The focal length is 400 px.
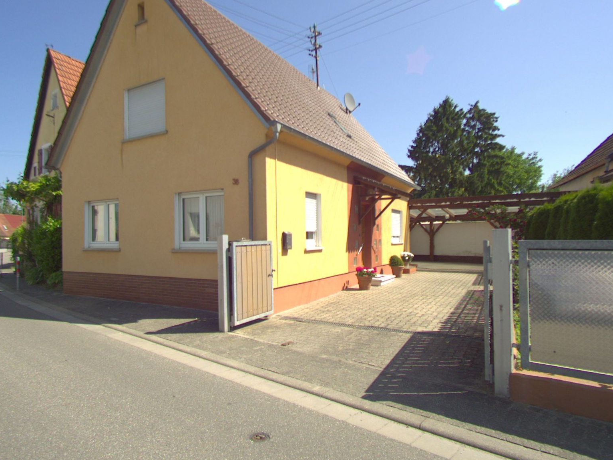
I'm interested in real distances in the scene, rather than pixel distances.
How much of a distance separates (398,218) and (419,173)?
29609 millimetres

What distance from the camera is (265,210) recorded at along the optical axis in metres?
7.57

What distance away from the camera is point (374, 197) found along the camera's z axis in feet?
38.8

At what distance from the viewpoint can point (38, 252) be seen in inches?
485

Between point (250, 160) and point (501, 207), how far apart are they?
12.0 m

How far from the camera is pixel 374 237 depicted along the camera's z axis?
13.3m

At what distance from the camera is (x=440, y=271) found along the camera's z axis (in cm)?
1746

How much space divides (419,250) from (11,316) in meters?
19.3

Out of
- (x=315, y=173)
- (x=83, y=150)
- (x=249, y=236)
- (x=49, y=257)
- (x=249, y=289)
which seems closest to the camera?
(x=249, y=289)

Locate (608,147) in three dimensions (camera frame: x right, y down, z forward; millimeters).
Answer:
(11411, -3047, 16003)

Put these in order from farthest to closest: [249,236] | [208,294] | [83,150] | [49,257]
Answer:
[49,257] > [83,150] > [208,294] > [249,236]

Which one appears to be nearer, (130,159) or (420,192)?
(130,159)

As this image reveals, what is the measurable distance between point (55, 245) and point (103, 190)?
12.5 feet

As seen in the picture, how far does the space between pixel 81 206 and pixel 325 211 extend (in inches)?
258

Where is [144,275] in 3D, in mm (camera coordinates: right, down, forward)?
(-3818, 1045, 9153)

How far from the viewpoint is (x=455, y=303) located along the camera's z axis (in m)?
9.33

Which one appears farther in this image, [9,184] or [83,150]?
[9,184]

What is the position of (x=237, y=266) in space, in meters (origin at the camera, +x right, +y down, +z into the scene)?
(-1.14, 0.58, 6.47)

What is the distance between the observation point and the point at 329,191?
1010 centimetres

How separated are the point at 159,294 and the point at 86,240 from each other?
317cm

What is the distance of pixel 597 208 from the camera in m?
7.44

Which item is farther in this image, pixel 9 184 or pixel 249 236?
pixel 9 184

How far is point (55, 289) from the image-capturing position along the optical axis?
40.0 ft
